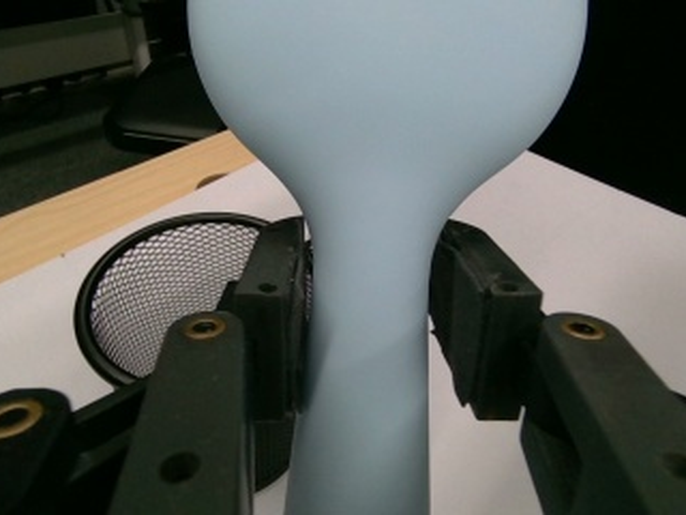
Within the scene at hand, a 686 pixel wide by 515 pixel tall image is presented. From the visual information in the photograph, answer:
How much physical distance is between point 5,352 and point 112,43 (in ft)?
5.001

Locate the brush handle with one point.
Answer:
[367, 408]

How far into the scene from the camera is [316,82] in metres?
0.076

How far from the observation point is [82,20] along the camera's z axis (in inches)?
53.93

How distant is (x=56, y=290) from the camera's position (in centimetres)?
29.1

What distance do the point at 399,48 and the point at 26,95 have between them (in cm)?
221.5

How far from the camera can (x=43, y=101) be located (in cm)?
179.0

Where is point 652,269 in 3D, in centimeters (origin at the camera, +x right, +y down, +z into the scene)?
(23.7, 0.9, 35.5)

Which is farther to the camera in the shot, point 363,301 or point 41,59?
point 41,59

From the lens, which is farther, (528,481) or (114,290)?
(528,481)

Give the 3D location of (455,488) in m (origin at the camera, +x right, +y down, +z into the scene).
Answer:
(0.054, 0.111, 0.224)

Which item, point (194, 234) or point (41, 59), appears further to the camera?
point (41, 59)

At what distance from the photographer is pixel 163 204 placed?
15.57 inches

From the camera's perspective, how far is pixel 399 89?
7.5 cm

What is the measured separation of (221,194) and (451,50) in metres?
0.324

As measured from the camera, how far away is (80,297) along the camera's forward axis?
16.3cm

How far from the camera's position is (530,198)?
41.1cm

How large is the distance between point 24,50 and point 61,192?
1.333ft
